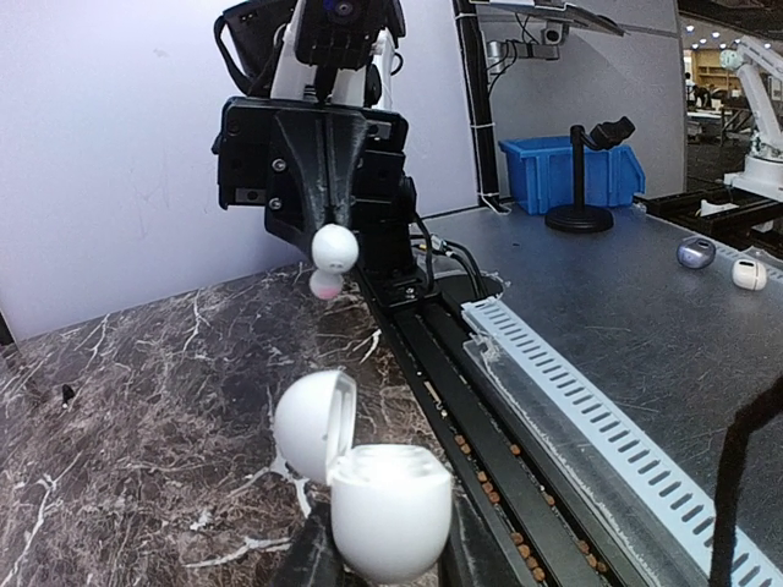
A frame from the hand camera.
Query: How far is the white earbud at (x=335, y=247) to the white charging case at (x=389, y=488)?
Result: About 3 inches
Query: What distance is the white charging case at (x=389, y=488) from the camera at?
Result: About 3 inches
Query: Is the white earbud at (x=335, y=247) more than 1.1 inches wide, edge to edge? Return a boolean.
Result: False
